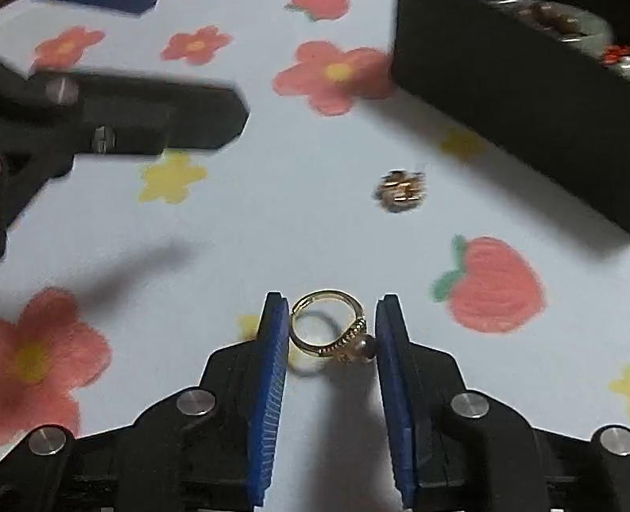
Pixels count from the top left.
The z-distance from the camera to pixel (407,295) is 5.8 inches.
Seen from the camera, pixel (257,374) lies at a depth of 3.7 inches.
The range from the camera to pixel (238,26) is 9.2 inches.
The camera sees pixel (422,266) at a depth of 6.0 inches.
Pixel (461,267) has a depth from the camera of 6.0 inches.
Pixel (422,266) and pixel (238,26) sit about 6.5 inches from each other.
